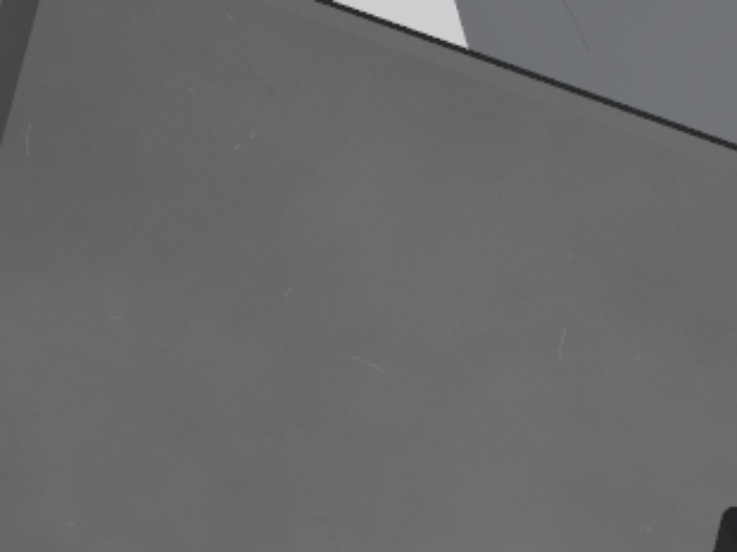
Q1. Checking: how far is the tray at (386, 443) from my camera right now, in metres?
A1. Roughly 0.260 metres.

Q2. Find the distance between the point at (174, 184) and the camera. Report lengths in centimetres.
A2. Around 25.5 centimetres.

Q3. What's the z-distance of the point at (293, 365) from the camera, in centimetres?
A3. I'd say 25.9 centimetres.

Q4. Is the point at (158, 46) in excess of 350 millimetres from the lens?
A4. no

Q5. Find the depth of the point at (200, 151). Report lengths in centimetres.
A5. It's roughly 25.2 centimetres from the lens.

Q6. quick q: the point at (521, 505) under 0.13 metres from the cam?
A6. no

